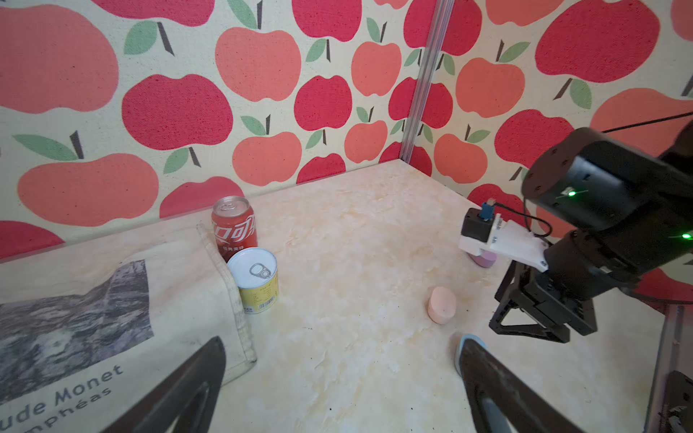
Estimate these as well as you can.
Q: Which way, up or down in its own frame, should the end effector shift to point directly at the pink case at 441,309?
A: down
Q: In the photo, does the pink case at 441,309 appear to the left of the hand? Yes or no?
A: no
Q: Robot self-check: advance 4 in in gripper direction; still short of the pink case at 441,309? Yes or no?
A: yes
